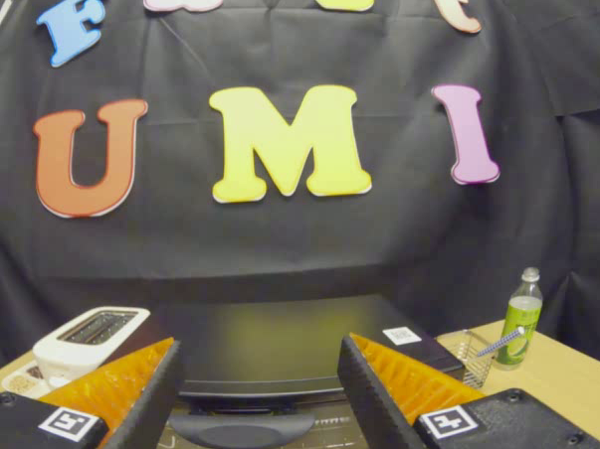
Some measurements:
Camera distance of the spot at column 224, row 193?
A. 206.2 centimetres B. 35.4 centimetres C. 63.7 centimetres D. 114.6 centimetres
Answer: C
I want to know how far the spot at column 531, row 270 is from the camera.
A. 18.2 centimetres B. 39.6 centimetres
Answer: B
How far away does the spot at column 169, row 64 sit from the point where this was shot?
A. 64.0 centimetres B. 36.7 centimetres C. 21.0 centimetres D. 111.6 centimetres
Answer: A
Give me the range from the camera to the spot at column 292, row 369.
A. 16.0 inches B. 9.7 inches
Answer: B
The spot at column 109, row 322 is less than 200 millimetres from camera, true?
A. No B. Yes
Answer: A
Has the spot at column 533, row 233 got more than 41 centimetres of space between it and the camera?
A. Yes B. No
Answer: A
